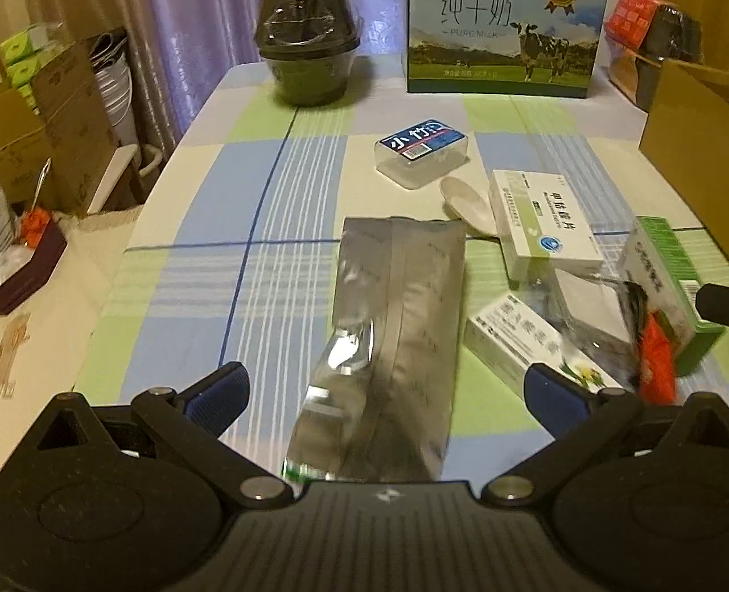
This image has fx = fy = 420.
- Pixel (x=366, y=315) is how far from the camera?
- roughly 22.7 centimeters
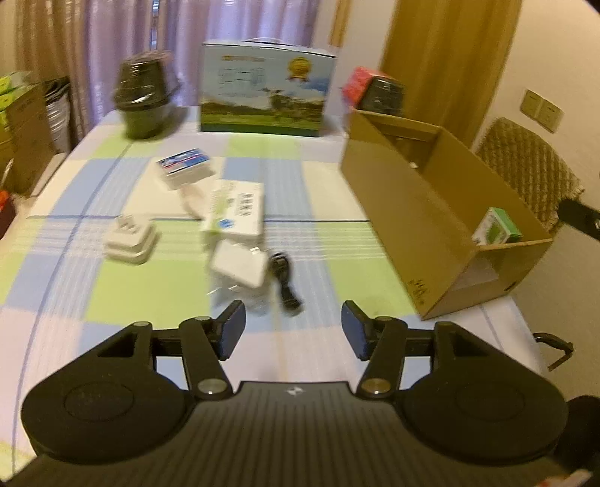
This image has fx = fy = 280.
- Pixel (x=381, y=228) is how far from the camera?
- roughly 40.5 centimeters
